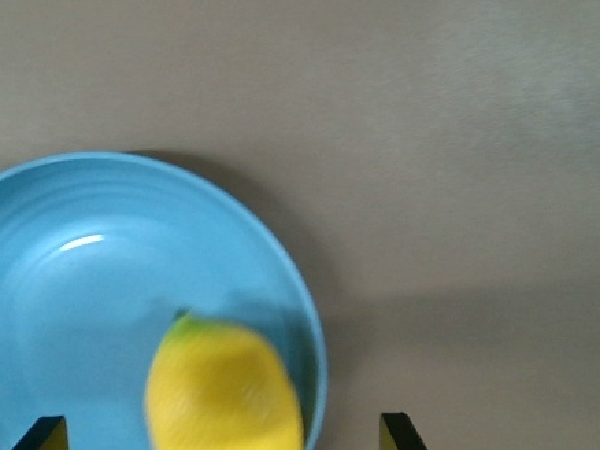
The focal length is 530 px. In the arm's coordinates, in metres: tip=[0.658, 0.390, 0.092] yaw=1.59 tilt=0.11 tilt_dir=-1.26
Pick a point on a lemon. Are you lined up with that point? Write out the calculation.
Lemon: at (225, 416)
Going straight down, the gripper lands at: (249, 349)
Offset right in the picture ≈ -0.008 m
Offset up in the picture ≈ -0.023 m
Picture right, in the arm's axes = (cos(yaw), sin(yaw)) = (cos(1.59), sin(1.59)) = (-0.019, 1.000)
Picture up, in the arm's axes = (-sin(yaw), cos(yaw)) = (-1.000, -0.019)
Move = offset right * picture right + offset up * picture up = -0.008 * (-0.019, 1.000) + (-0.023) * (-1.000, -0.019) = (0.023, -0.008) m
Target = tip + move = (0.658, 0.390) + (0.023, -0.008) = (0.681, 0.382) m
Distance to move = sqrt(0.023^2 + (-0.008)^2) = 0.024 m
Lined up (within 0.02 m)? 0.024 >= 0.02, so no
